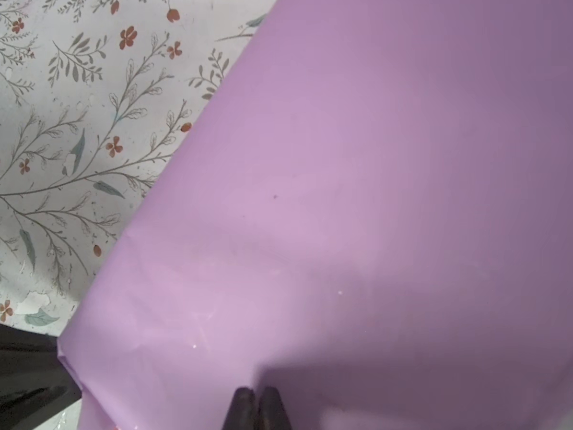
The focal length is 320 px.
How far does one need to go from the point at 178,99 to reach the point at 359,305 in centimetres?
18.1

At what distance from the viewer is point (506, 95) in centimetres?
9.2

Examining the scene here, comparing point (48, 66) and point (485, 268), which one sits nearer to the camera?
point (485, 268)

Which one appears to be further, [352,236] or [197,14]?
[197,14]

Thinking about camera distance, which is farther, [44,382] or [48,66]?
[48,66]

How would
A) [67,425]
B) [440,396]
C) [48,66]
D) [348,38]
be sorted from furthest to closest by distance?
[48,66]
[67,425]
[348,38]
[440,396]

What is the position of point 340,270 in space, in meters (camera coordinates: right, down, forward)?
(0.015, 0.015, 0.093)

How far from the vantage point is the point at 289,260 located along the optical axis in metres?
0.096

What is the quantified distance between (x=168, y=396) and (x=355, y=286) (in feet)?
0.220

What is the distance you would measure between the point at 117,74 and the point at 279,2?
171 millimetres

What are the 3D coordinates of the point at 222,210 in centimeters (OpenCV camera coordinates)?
(-2.1, -0.1, 10.4)

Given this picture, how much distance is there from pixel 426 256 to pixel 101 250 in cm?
20.2

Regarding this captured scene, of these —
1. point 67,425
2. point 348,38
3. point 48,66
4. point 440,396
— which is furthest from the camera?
point 48,66

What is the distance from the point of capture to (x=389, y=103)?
97 mm

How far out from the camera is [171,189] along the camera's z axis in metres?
0.110

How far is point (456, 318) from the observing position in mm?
86

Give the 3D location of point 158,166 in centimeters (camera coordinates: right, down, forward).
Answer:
(-8.6, -3.0, 20.7)

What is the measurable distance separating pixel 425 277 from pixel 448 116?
4.2cm

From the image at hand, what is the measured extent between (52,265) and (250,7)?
0.215 meters

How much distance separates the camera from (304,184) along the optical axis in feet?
0.324

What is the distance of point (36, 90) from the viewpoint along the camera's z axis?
0.812 feet

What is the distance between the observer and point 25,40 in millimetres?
261

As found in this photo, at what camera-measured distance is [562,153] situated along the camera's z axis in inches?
3.42
